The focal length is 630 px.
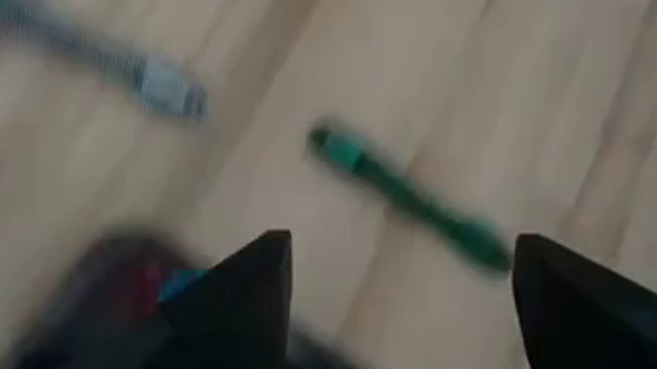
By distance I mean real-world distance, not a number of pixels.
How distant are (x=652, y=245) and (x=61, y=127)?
441mm

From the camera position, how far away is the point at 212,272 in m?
0.088

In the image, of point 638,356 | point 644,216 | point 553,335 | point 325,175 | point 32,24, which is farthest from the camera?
point 644,216

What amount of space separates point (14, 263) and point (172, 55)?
15.0cm

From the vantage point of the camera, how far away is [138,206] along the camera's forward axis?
377 millimetres

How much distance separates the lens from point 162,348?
66 mm

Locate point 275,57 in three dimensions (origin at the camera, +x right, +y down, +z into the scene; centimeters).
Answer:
(-3.5, -8.4, 41.5)

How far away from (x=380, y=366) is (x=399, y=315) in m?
0.035

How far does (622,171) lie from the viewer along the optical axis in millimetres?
495

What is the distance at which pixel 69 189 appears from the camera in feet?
1.202

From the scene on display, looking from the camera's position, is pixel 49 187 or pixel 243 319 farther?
pixel 49 187

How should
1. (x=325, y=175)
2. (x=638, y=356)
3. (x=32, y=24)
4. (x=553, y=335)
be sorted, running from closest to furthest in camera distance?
1. (x=638, y=356)
2. (x=553, y=335)
3. (x=32, y=24)
4. (x=325, y=175)

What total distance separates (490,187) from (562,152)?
0.239 ft

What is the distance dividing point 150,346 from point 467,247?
1.267 ft

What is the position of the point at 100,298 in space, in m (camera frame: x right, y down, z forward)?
(-0.112, 0.056, 0.316)

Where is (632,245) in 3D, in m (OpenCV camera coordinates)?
(0.241, 0.048, 0.488)

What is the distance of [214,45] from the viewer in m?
0.403

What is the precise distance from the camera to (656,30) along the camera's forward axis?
52.7 cm

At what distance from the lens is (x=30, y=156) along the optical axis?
1.188 ft

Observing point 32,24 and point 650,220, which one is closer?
point 32,24

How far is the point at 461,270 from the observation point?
438 mm

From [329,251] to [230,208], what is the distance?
7.0cm

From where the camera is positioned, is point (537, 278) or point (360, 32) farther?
point (360, 32)
